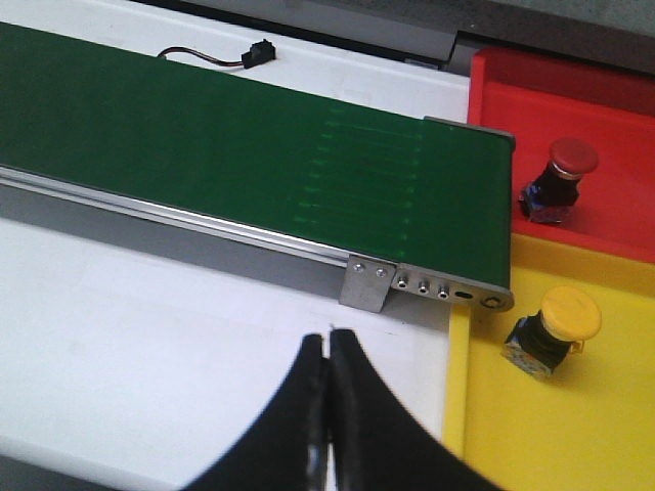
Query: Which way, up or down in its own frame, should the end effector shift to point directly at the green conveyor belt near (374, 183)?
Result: down
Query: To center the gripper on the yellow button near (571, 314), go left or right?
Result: right
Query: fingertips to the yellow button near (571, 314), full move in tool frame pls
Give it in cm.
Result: 15.0 to the right, 8.8 down, 18.3 forward
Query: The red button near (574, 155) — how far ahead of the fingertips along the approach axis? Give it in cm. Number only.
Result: 29.9
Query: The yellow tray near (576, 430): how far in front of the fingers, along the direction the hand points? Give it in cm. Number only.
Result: 18.6
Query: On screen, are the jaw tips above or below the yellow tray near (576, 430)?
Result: Above.
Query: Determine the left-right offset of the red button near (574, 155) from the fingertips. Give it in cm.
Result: 19.2 to the right
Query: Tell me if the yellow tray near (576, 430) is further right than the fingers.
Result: Yes.
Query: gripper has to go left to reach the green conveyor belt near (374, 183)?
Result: No.
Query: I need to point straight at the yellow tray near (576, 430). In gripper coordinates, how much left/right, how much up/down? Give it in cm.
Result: 17.1 to the right, 18.1 down
